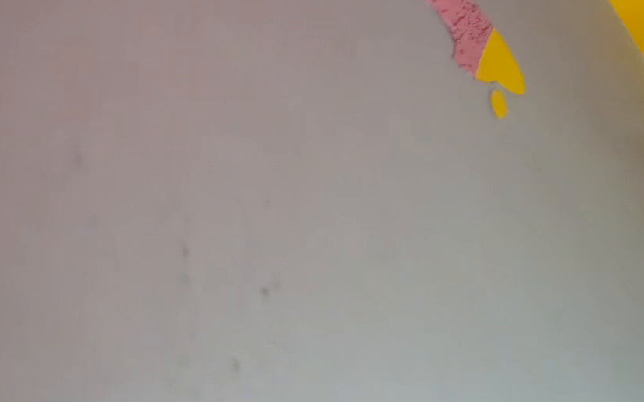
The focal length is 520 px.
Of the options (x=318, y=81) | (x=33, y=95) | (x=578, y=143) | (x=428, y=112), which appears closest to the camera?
(x=33, y=95)

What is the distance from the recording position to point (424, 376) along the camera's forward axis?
0.258 ft

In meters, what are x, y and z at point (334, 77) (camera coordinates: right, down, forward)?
(0.001, -0.021, 0.106)

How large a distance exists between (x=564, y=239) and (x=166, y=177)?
0.100 metres

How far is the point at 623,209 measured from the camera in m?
0.175

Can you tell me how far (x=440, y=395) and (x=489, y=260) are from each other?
35 mm

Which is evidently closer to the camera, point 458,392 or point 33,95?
point 33,95

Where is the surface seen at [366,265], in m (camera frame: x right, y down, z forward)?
(0.006, 0.010, 0.083)

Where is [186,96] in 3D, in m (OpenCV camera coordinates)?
(-0.020, -0.014, 0.077)

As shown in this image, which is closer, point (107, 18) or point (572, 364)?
point (107, 18)

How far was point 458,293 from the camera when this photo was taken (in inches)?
3.72

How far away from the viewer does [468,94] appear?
0.471ft

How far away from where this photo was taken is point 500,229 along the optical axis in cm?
11.7

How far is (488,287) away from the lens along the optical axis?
0.101m

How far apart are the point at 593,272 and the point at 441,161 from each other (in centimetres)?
4.8

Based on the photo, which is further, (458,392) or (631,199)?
(631,199)

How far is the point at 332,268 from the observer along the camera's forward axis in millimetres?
78

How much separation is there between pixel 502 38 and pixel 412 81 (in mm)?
68

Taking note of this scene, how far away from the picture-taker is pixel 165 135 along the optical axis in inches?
2.77

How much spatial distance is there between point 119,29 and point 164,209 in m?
0.028

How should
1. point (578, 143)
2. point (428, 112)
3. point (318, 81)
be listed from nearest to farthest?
point (318, 81), point (428, 112), point (578, 143)

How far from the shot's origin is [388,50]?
127 millimetres
